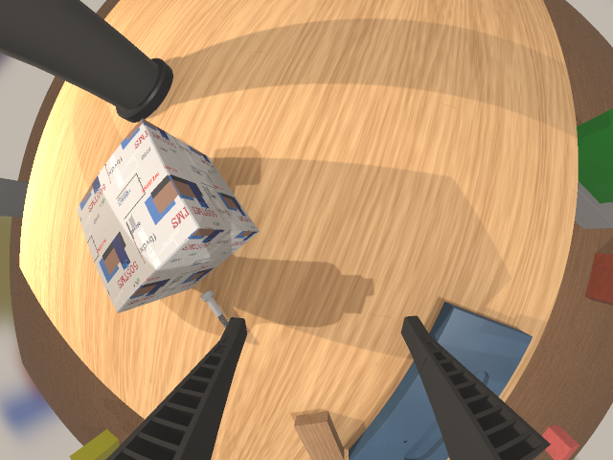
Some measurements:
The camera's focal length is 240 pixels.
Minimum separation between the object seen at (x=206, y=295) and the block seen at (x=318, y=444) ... 4in
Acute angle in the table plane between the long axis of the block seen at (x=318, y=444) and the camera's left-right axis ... 72°
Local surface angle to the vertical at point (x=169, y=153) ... 0°
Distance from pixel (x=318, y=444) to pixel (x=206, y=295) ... 7in
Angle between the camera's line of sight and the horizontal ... 83°
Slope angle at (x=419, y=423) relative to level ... 0°
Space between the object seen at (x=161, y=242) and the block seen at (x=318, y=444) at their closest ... 7in
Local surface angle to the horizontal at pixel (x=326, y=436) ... 1°
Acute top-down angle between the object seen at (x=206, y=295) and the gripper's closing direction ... 54°
